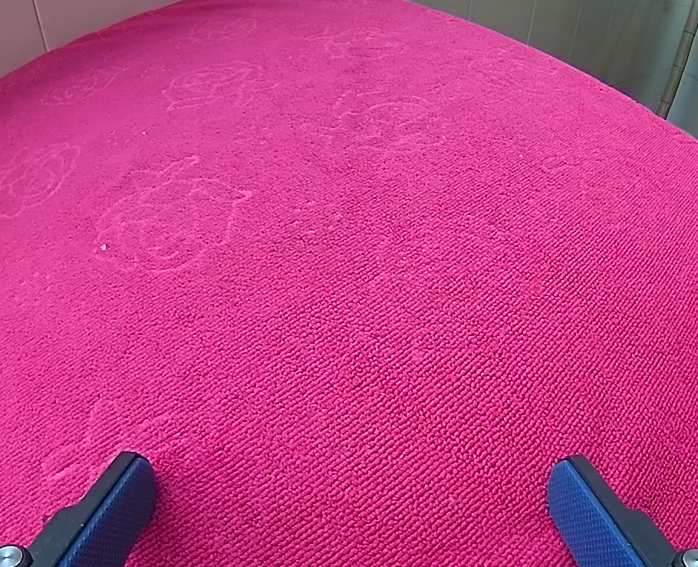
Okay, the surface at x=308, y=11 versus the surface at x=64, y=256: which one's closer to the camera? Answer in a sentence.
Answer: Checking the surface at x=308, y=11 against the surface at x=64, y=256, the one with less depth is the surface at x=64, y=256.
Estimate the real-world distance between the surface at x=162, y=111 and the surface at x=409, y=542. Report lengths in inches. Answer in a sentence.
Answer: In the real scene, the surface at x=162, y=111 and the surface at x=409, y=542 are separated by 9.0 in, point to point.
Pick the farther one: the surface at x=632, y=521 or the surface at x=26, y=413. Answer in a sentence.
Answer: Measured from the camera, the farther of the surface at x=632, y=521 and the surface at x=26, y=413 is the surface at x=26, y=413.
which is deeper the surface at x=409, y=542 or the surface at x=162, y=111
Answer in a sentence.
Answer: When the surface at x=409, y=542 and the surface at x=162, y=111 are compared by camera distance, the farther is the surface at x=162, y=111.
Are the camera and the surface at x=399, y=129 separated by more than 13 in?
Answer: no
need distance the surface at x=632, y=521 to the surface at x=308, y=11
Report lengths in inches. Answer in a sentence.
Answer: The actual distance between the surface at x=632, y=521 and the surface at x=308, y=11 is close to 14.8 in.
